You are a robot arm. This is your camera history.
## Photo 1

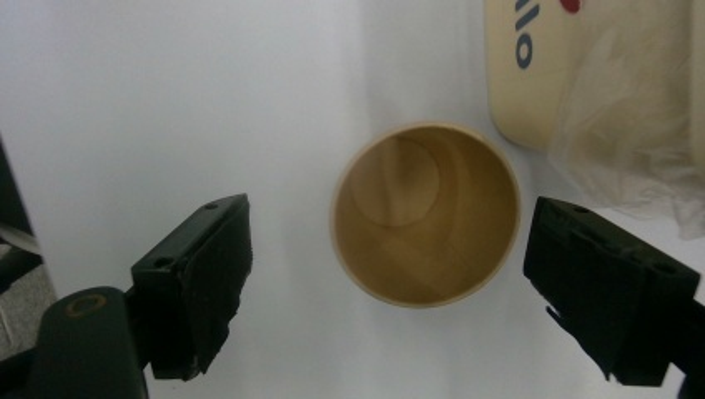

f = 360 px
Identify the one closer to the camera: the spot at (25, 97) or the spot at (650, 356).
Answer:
The spot at (650, 356).
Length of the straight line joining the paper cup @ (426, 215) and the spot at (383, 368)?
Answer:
11.1 centimetres.
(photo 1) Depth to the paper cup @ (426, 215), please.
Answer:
21.7 centimetres.
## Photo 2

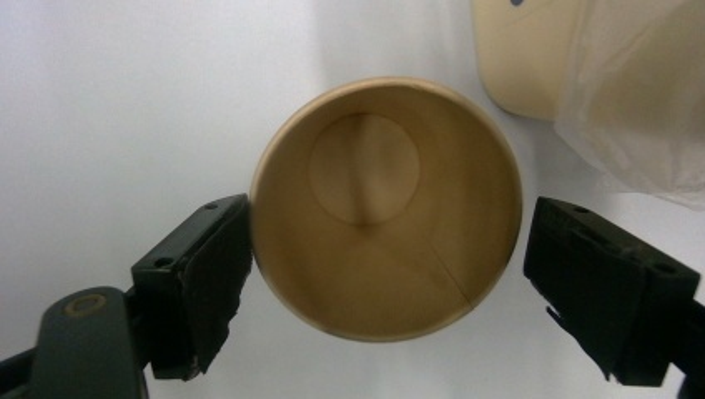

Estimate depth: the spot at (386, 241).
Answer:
15.0 centimetres.
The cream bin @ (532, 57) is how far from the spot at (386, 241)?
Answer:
8.4 centimetres.
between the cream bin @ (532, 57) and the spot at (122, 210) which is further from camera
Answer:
The spot at (122, 210).
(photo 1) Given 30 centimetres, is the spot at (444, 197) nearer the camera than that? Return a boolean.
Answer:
True
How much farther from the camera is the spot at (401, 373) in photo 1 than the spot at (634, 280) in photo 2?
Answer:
18.4 centimetres.
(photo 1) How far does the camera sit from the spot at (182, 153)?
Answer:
20.9 centimetres.
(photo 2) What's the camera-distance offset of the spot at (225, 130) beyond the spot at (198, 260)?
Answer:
10.3 centimetres.
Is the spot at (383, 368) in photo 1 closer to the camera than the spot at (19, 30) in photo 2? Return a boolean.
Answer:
False
